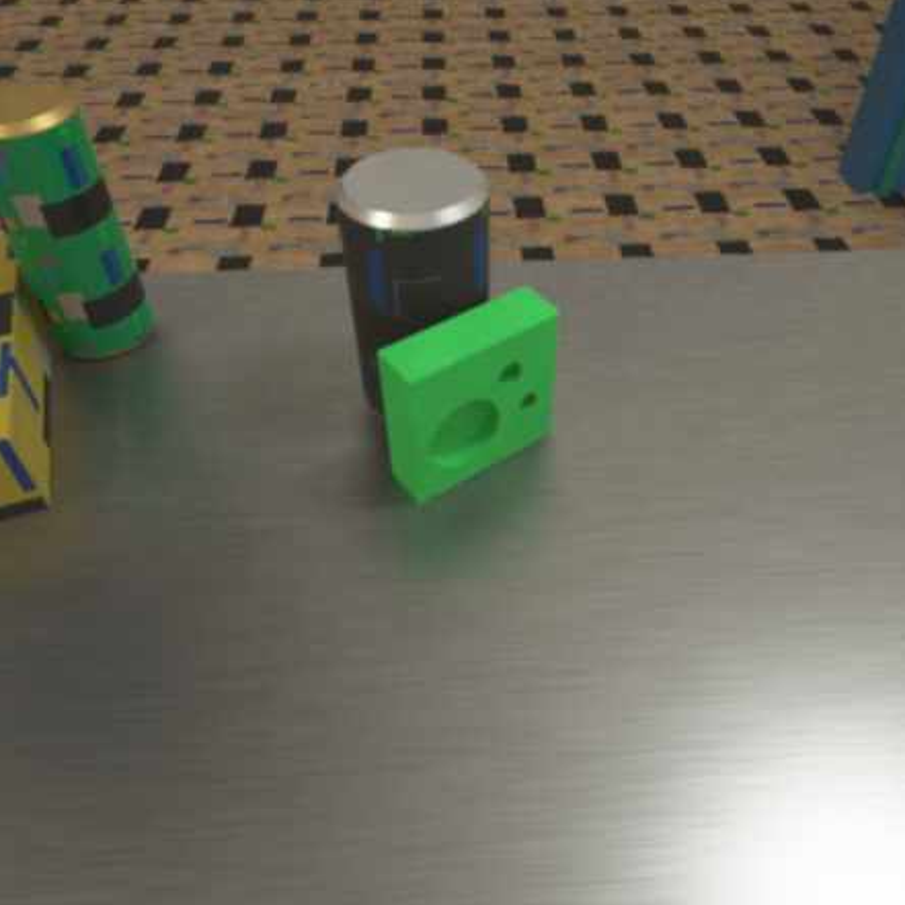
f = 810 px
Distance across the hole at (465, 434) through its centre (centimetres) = 4 cm
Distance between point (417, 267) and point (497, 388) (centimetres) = 6 cm
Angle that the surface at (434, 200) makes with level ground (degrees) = 1°
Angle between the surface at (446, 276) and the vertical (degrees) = 0°
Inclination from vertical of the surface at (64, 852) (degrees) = 90°
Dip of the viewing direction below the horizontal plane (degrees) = 47°
